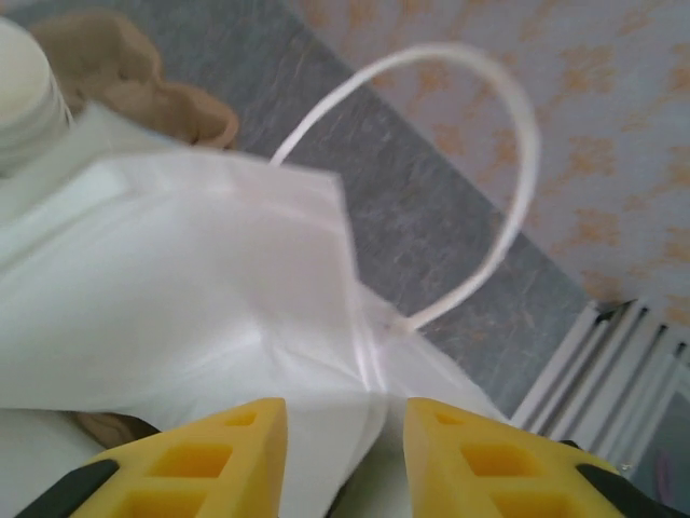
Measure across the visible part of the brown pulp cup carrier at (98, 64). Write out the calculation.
Real span ≈ 16.3 cm
Edges: (47, 20), (190, 144)
Apparent span = √((190 − 47)² + (144 − 20)²) = 189 px
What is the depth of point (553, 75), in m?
0.446
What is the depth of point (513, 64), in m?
0.470
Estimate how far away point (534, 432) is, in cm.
43.2
